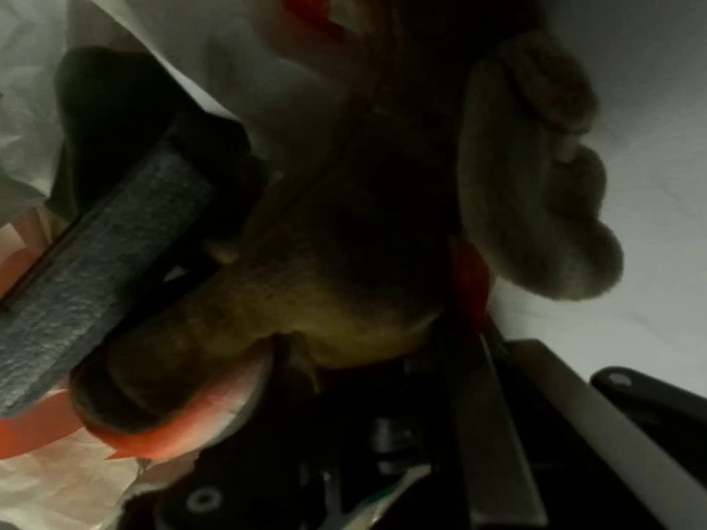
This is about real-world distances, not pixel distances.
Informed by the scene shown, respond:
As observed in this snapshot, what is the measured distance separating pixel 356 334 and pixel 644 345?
9.1 centimetres

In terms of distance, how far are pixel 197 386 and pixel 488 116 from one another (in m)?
0.107

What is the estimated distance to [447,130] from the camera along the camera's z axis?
0.138 metres

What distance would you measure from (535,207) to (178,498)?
91 millimetres

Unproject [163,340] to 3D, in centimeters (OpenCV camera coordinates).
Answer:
(-5.4, 2.2, 15.5)

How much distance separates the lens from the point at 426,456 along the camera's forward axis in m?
0.122

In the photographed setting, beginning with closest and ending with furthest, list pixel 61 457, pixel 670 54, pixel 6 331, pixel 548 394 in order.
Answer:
pixel 548 394 < pixel 670 54 < pixel 6 331 < pixel 61 457

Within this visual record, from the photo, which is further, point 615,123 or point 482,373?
point 615,123

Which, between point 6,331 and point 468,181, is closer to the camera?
point 468,181

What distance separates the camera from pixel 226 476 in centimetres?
8.9

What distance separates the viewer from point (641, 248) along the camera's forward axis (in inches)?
6.07

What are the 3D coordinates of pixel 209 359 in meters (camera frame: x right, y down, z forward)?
(-0.040, 0.027, 0.153)

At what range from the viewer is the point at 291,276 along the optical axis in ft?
0.444

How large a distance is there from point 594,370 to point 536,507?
11.0 centimetres

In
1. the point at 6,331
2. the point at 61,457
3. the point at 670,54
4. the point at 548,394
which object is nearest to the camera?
the point at 548,394

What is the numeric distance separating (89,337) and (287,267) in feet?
0.244

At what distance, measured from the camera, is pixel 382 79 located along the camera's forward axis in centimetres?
13.9

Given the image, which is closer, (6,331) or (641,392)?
(641,392)

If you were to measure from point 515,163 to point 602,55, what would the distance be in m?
0.056

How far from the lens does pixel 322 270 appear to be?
13.3 centimetres

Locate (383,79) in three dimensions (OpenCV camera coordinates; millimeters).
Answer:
(8, -48, 139)

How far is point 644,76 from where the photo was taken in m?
0.144

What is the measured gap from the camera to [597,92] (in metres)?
0.151
